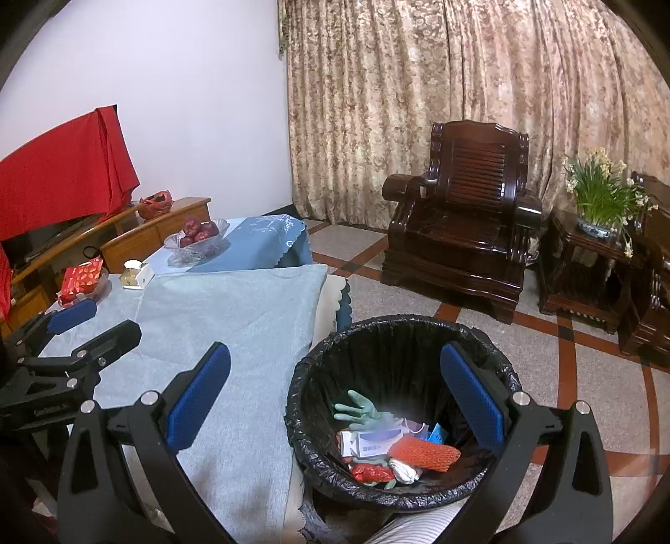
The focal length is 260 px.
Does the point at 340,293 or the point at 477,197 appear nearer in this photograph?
the point at 340,293

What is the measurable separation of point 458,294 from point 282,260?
3.195ft

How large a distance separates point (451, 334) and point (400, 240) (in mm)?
983

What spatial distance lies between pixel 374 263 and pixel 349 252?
265 millimetres

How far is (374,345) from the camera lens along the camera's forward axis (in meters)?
0.45

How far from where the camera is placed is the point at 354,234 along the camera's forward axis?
222.9 centimetres

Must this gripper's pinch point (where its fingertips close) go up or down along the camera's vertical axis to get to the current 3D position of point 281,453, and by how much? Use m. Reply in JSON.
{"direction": "down", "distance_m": 0.191}

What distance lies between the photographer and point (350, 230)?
2351 millimetres

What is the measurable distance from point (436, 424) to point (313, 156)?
2.46 metres

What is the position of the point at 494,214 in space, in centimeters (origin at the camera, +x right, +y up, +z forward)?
(101.6, 38.6, 139.7)

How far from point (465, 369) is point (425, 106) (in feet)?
6.69

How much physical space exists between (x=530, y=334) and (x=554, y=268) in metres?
0.45

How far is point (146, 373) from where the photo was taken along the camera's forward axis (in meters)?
0.38

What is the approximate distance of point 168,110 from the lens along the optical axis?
1347mm

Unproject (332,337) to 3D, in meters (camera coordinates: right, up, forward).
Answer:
(-0.006, -0.106, 0.423)

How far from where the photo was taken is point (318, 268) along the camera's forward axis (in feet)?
2.06

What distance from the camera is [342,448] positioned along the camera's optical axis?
1.356ft

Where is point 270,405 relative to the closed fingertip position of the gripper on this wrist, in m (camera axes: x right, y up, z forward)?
(-0.096, -0.155, 0.200)

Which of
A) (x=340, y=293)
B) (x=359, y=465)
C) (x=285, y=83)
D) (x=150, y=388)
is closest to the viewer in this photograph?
(x=150, y=388)

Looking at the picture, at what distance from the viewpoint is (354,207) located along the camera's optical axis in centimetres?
237.1

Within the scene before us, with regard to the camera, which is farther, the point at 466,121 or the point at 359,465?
the point at 466,121

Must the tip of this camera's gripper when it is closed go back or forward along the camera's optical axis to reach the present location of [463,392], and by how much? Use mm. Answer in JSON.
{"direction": "back", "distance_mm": 42}

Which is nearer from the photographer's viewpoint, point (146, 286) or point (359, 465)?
point (359, 465)

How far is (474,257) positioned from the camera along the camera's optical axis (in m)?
1.11

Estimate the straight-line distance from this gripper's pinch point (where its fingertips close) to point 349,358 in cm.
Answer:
32.8

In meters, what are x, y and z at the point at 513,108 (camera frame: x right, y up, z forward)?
(1.209, 1.132, 1.162)

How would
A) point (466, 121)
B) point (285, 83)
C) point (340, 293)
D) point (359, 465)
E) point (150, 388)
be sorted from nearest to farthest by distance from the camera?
point (150, 388)
point (359, 465)
point (340, 293)
point (466, 121)
point (285, 83)
